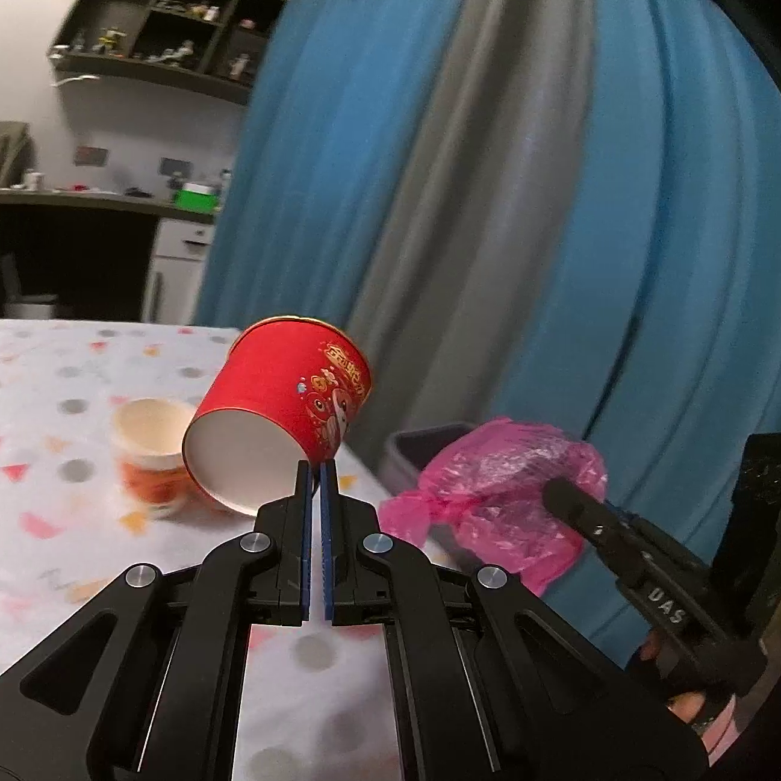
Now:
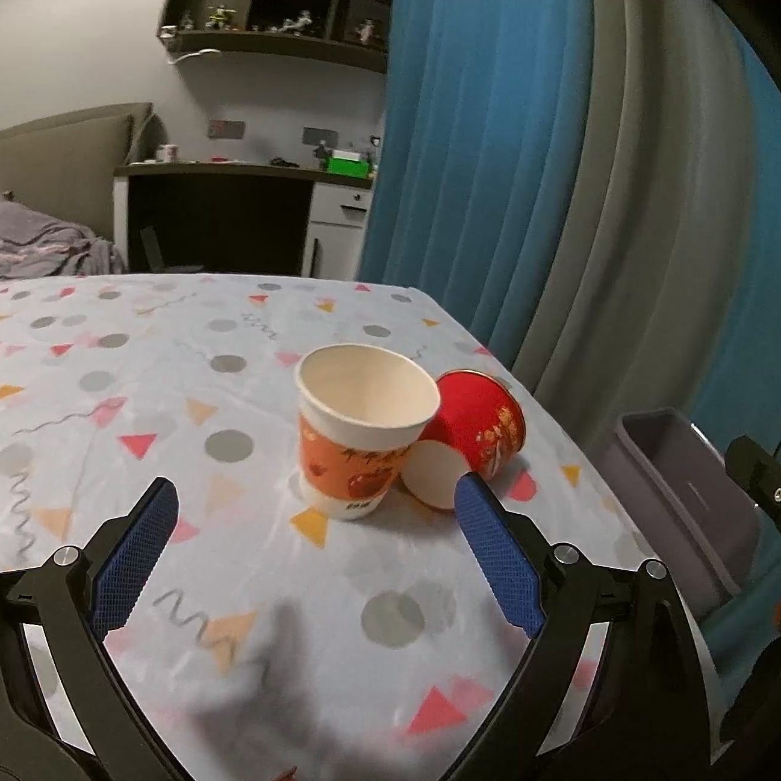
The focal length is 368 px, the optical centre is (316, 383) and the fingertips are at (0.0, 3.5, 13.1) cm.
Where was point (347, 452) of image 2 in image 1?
[148, 471]
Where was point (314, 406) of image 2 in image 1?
[127, 441]
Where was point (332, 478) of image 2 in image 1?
[142, 488]
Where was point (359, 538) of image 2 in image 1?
[167, 529]
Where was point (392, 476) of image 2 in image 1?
[181, 486]
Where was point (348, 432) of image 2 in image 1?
[145, 458]
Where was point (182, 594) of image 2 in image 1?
[56, 570]
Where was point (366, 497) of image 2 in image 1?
[164, 501]
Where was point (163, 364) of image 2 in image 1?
[27, 407]
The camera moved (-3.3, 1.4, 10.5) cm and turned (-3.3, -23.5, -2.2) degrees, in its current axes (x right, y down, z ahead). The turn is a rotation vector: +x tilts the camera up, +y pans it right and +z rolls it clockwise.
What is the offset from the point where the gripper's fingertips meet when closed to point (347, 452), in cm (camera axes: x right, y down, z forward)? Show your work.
Same point in image 1: (148, 471)
Lens distortion: too large to triangulate
Depth ≈ 16.6 cm
Right of the camera = (x − centre x) × depth / focal length = (347 − 316) × 16.6 / 368 = 1.4 cm
Down from the camera = (y − centre y) × depth / focal length = (452 − 383) × 16.6 / 368 = 3.1 cm
From the fingertips = (right, down, depth) − fingertips = (1.4, 3.1, 16.6) − (0.0, 3.5, 13.1) = (1.4, -0.4, 3.5) cm
If I closed now, would that point be between the fingertips? no
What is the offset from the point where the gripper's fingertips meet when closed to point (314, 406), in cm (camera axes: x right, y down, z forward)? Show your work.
Same point in image 1: (127, 441)
Lens distortion: too large to triangulate
Depth ≈ 16.1 cm
Right of the camera = (x − centre x) × depth / focal length = (314 − 316) × 16.1 / 368 = -0.1 cm
Down from the camera = (y − centre y) × depth / focal length = (406 − 383) × 16.1 / 368 = 1.0 cm
From the fingertips = (right, down, depth) − fingertips = (-0.1, 1.0, 16.1) − (0.0, 3.5, 13.1) = (-0.1, -2.5, 3.0) cm
If I closed now, would that point be between the fingertips? no
